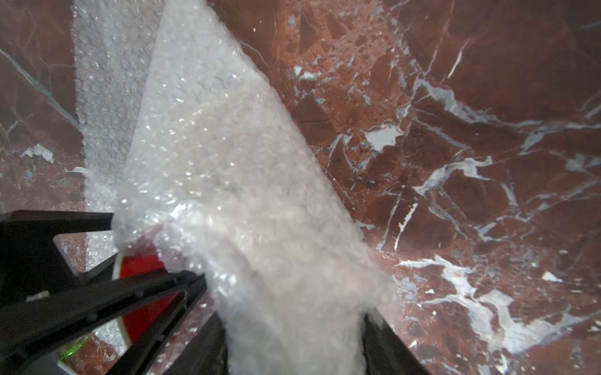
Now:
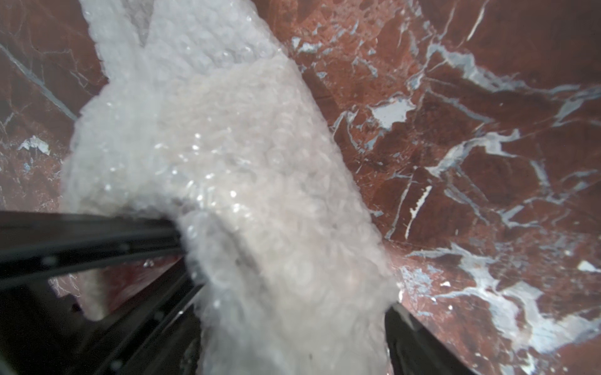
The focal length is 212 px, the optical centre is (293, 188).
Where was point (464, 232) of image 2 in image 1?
[445, 245]
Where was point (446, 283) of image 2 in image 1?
[430, 291]
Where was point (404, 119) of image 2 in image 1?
[393, 143]
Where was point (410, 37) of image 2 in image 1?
[399, 72]
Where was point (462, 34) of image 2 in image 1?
[444, 72]
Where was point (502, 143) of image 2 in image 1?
[478, 168]
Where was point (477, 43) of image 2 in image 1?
[456, 81]
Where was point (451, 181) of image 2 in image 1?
[434, 199]
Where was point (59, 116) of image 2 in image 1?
[65, 126]
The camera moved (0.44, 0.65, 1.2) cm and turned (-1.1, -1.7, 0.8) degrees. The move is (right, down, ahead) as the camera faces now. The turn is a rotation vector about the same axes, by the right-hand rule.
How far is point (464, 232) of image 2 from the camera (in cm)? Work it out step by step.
Same point in image 1: (445, 245)
Lens distortion: small
With the camera's turn undone = (445, 245) rotated by (1.1, 1.7, -0.8) degrees = (455, 240)
Disparity in x = 455 - 464 = -9 px, too small to triangulate
Estimated depth ~ 11.8 cm
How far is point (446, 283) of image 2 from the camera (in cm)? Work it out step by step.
Same point in image 1: (430, 291)
Lens distortion: small, but non-square pixels can throw off triangulation
Estimated depth ~ 12.4 cm
